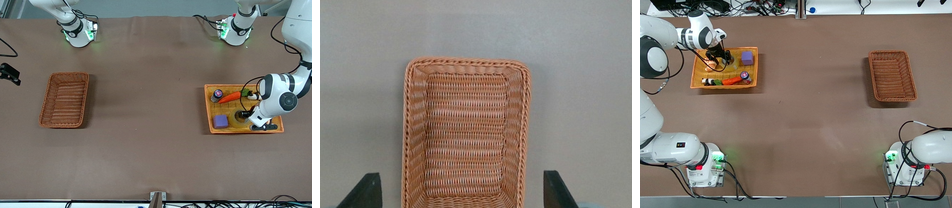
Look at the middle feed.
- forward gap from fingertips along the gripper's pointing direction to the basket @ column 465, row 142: 17 inches
